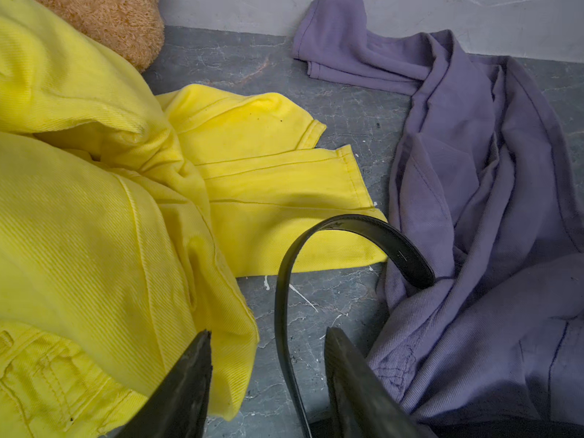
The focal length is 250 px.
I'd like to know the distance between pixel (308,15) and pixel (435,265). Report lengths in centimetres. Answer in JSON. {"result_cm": 38.4}
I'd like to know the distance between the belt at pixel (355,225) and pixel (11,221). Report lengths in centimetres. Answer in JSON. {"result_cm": 24.7}
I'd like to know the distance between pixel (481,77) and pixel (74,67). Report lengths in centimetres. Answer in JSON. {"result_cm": 51.5}
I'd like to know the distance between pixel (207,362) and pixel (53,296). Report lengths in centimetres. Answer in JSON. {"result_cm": 8.1}
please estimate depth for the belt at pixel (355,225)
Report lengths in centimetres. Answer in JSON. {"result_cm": 25.8}
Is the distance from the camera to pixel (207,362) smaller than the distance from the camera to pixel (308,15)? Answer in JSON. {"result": true}
